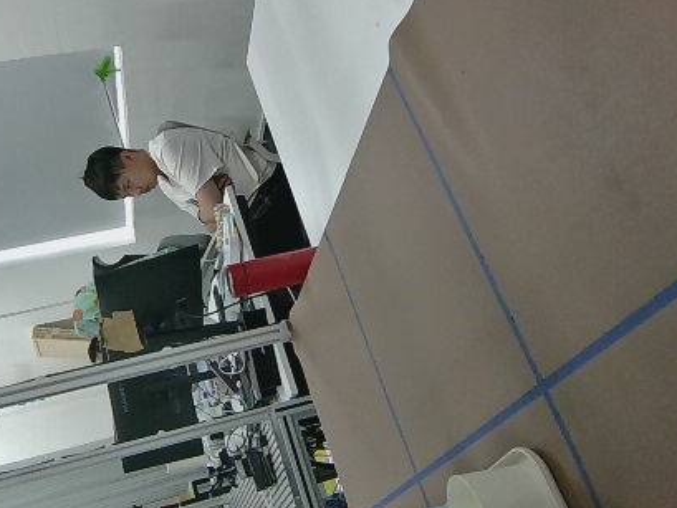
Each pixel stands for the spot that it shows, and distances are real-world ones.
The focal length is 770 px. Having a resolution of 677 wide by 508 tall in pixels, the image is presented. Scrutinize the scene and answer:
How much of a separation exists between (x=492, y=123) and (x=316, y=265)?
2.101ft

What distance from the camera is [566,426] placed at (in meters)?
0.72

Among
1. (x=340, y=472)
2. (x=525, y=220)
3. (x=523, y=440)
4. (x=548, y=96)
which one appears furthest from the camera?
(x=340, y=472)

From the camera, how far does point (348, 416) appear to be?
1.33 m

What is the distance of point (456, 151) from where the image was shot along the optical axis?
0.79 m

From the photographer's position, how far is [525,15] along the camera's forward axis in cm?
63.6

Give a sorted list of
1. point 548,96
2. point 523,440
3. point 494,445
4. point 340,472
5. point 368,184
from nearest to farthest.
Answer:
point 548,96, point 523,440, point 494,445, point 368,184, point 340,472

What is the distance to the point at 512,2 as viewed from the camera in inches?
25.52

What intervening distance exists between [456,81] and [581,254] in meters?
0.22

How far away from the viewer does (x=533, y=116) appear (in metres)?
0.66

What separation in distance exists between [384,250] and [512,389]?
0.950ft

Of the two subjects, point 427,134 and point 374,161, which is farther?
point 374,161

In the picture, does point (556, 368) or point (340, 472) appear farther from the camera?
point (340, 472)

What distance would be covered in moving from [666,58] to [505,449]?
467 millimetres

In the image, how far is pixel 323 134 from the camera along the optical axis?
1444 mm

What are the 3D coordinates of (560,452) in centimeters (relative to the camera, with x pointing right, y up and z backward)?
(20.3, -18.2, -74.1)

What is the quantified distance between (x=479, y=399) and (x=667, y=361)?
1.025 ft

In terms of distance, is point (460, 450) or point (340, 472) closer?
point (460, 450)

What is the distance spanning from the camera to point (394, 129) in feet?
3.00

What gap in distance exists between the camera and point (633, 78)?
54.5 centimetres

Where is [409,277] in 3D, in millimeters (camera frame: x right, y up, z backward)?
(88, -28, -969)

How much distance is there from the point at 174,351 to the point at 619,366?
3.276ft

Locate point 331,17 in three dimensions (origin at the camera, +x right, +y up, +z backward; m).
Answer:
(-0.011, 0.405, -1.290)
